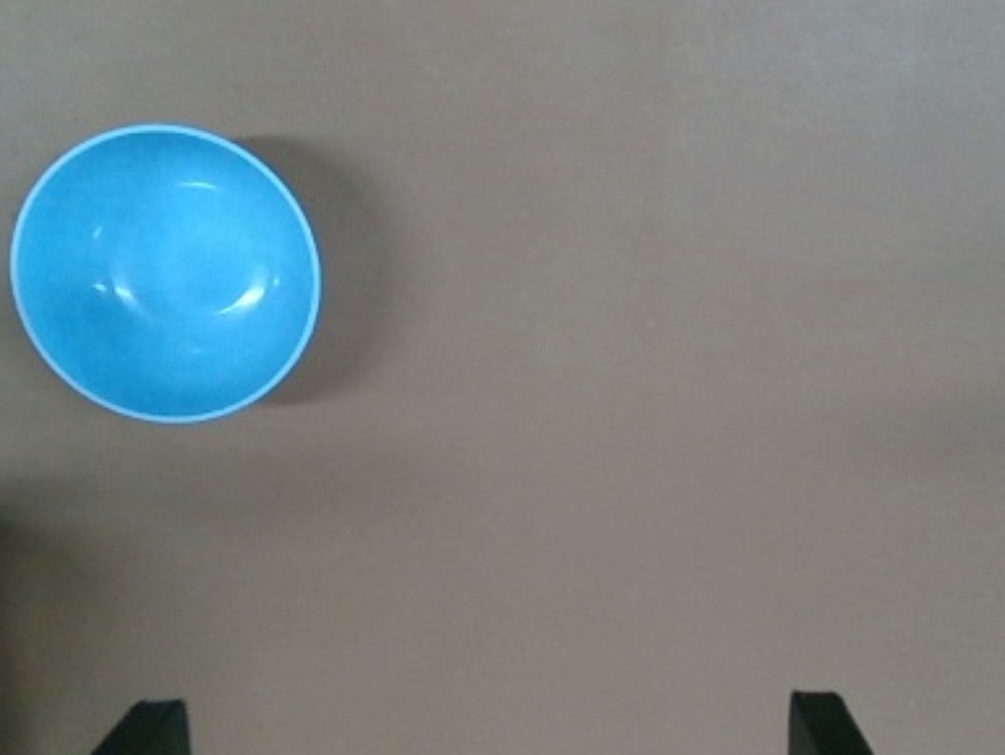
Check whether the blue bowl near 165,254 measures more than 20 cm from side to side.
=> No.
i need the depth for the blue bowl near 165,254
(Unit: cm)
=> 49.1 cm.
